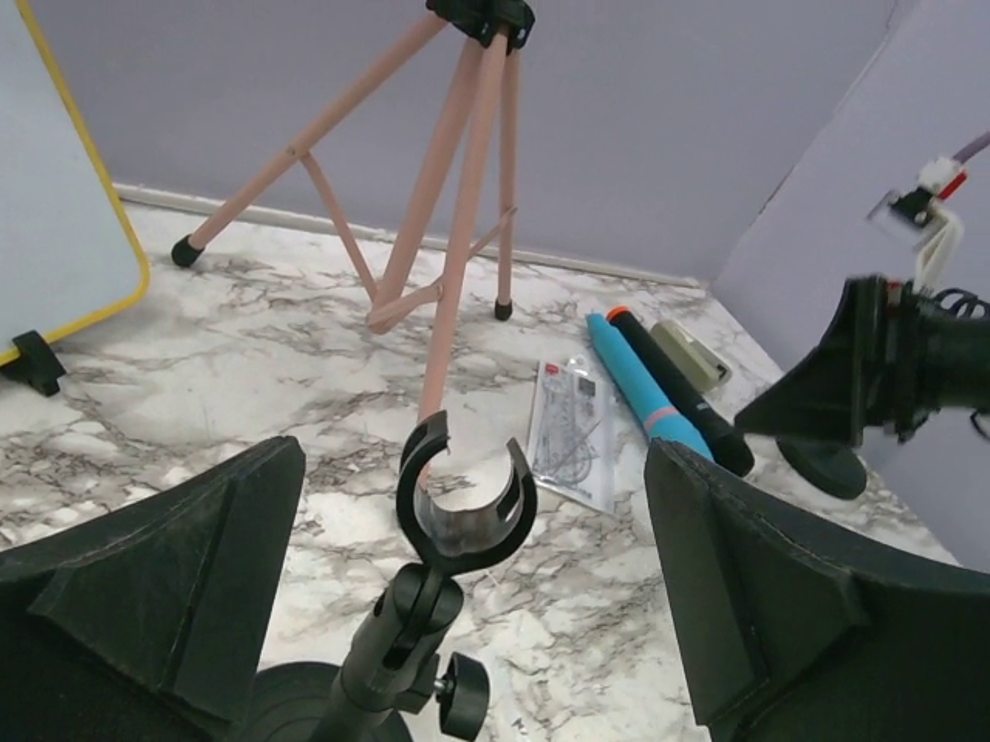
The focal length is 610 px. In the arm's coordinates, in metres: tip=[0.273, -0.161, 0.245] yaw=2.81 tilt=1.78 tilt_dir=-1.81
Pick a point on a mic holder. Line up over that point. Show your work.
Mic holder: at (303, 702)
Going straight down, the gripper lands at: (427, 538)
Gap right in the image: about -0.006 m
Gap up in the image: about 0.030 m (as if seen from straight overhead; perspective puts the point's pixel below the landing spot)
Image right, in the arm's axes = (cos(yaw), sin(yaw)) = (cos(2.81), sin(2.81)) = (-0.946, 0.326)
Image up, in the arm's axes = (-sin(yaw), cos(yaw)) = (-0.326, -0.946)
Move = gap right * image right + gap up * image up = -0.006 * (-0.946, 0.326) + 0.030 * (-0.326, -0.946) = (-0.004, -0.030) m
Target = tip + move = (0.273, -0.161) + (-0.004, -0.030) = (0.269, -0.191) m
Distance to move = sqrt((-0.004)^2 + (-0.030)^2) = 0.030 m
Lined up already (within 0.02 m)? 0.030 >= 0.02, so no
